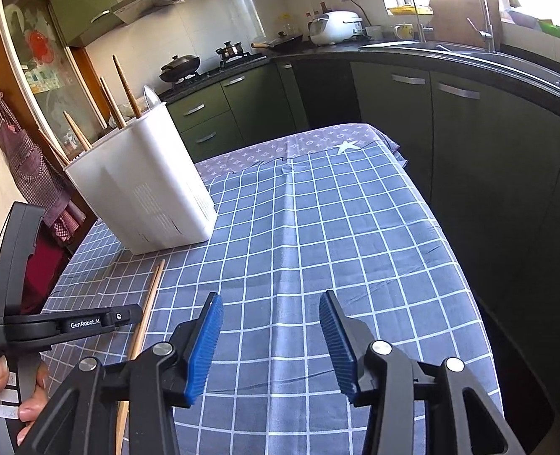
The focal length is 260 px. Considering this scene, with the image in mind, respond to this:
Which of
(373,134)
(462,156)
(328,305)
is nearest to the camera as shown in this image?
(328,305)

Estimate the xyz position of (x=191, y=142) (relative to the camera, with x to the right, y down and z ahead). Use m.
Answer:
(-0.601, -0.588, 1.645)

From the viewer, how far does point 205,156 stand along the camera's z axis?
1.734 m

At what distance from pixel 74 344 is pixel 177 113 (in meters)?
1.613

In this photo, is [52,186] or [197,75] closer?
[52,186]

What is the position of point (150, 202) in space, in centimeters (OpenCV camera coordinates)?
(-13.6, -2.7, 24.9)

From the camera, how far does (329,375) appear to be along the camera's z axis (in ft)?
0.484

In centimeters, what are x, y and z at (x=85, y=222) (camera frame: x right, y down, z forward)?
(-107.2, -3.8, 113.3)

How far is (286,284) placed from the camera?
0.701ft

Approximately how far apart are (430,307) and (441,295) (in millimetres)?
14

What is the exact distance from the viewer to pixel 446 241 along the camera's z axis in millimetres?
196

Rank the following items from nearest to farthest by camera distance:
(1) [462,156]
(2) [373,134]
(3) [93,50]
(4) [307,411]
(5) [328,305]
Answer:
(5) [328,305]
(4) [307,411]
(2) [373,134]
(1) [462,156]
(3) [93,50]

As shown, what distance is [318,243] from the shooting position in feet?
0.785

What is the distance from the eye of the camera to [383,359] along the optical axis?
0.069 metres

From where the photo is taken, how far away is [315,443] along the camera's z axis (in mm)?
115

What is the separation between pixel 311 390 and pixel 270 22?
2.438m

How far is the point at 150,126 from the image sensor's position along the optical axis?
0.200 metres

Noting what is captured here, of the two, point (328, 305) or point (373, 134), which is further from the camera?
point (373, 134)

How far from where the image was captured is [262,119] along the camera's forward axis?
171.7 cm

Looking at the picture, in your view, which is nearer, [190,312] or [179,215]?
[190,312]

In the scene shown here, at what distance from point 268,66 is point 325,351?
1782 mm

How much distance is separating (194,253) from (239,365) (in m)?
0.149

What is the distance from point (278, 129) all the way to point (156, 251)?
66.24 inches
